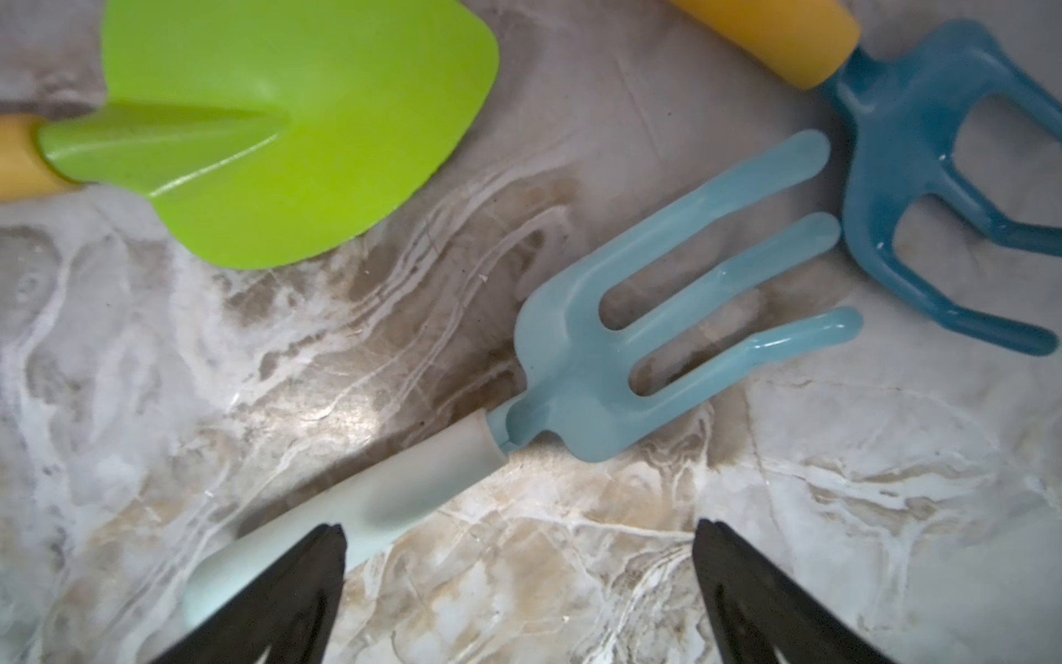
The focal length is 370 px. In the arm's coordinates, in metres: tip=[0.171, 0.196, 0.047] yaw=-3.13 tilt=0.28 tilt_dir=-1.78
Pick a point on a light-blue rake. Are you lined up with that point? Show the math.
Light-blue rake: pixel (581, 367)
Going straight down, the gripper lands at: (518, 460)
Error right in the picture ~ 0.019 m
Error up in the picture ~ 0.035 m
Picture right, in the arm's axes = (cos(yaw), sin(yaw)) = (cos(-3.13), sin(-3.13)) = (-1.000, -0.012)
Picture up, in the arm's axes = (-sin(yaw), cos(yaw)) = (0.012, -1.000)
Move = error right * picture right + error up * picture up = 0.019 * (-1.000, -0.012) + 0.035 * (0.012, -1.000) = (-0.019, -0.035) m
Target = tip + move = (0.171, 0.196) + (-0.019, -0.035) = (0.152, 0.161) m
Length of the move = sqrt((-0.019)**2 + (-0.035)**2) = 0.040 m
Lined up (within 0.02 m)? 0.040 >= 0.02, so no
